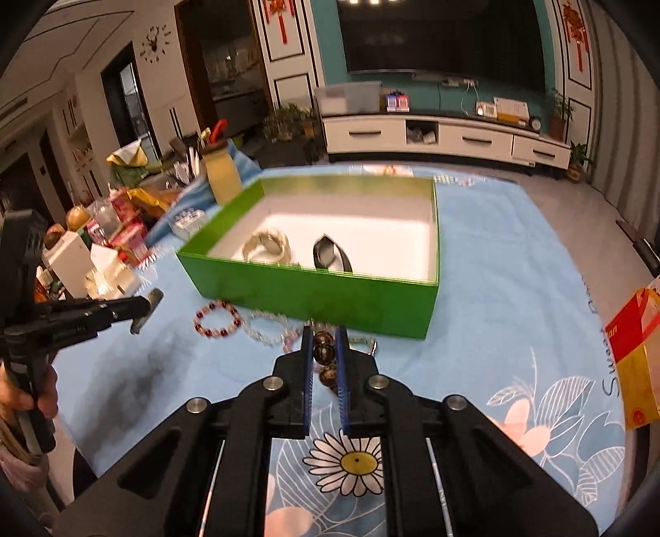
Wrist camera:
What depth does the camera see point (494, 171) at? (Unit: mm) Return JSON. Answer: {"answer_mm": 1530}
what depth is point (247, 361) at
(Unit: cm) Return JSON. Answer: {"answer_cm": 22.8}
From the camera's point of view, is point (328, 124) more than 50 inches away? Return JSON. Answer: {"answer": true}
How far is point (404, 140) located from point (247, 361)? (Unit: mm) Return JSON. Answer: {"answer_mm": 1829}
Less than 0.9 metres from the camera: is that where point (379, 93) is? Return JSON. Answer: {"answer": false}
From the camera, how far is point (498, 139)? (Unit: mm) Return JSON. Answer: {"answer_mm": 1353}
